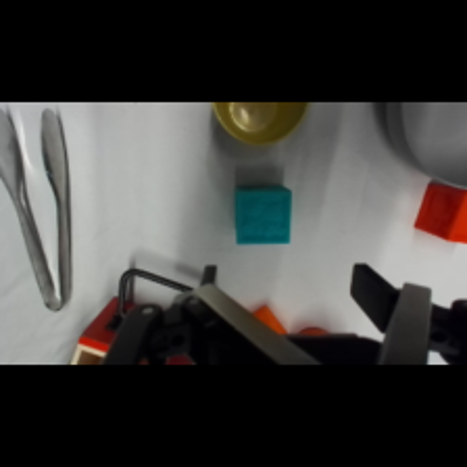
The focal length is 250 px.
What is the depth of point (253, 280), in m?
0.335
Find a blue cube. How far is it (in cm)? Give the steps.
Pixel: (263, 215)
Edges: (236, 214), (290, 214)
Size in pixels = 290 - 236 = 54 px
True size ≈ 5.5 cm
Depth = focal length * true size / size in pixels = 250 * 5.5 / 54 = 25.5 cm
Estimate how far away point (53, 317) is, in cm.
34.9
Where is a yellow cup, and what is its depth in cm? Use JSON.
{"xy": [249, 121], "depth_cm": 27.5}
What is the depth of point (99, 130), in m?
0.278
